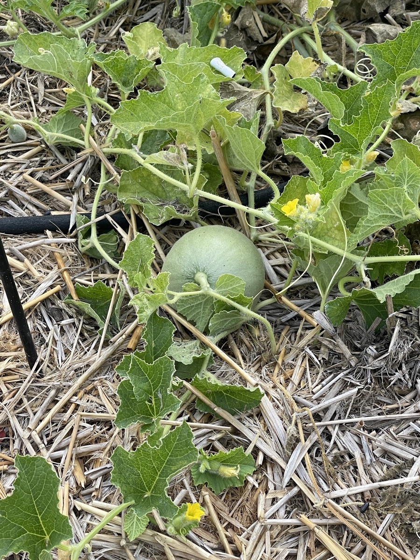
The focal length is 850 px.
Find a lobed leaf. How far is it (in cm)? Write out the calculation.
Pixel: (153, 471)
Edge pixels: (125, 501), (190, 428)
Apparent size = √((190 − 125)² + (501 − 428)²) = 98 px
True size ≈ 11.1 cm
Depth = focal length × true size ÷ apparent size = 850 × 11.1 ÷ 98 = 96.3 cm
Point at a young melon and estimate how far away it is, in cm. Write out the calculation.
Pixel: (214, 258)
Edge pixels: (167, 255), (261, 261)
Apparent size = √((261 − 167)² + (261 − 255)²) = 94 px
True size ≈ 12.7 cm
Depth = focal length × true size ÷ apparent size = 850 × 12.7 ÷ 94 = 114.8 cm
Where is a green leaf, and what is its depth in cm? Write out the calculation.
Pixel: (171, 107)
Edge pixels: (111, 120), (227, 100)
Apparent size = √((227 − 111)² + (120 − 100)²) = 118 px
True size ≈ 14.6 cm
Depth = focal length × true size ÷ apparent size = 850 × 14.6 ÷ 118 = 105.2 cm
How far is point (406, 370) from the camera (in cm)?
109.5
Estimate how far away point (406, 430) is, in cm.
106.8
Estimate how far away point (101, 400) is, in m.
1.110
